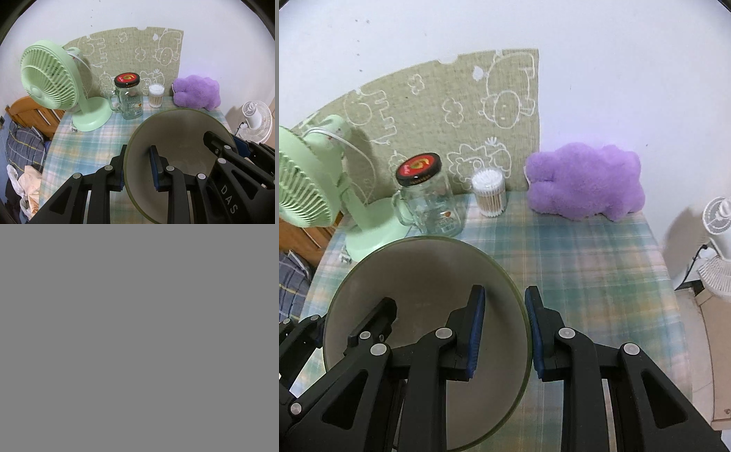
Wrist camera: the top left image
The physical width of the swab tub at [156, 96] comes out to 51 mm.
Along the camera's viewing axis, the green-rimmed bowl at [180, 138] is 138 mm out.
From one end to the other, the swab tub at [156, 96] is roughly 92 mm.
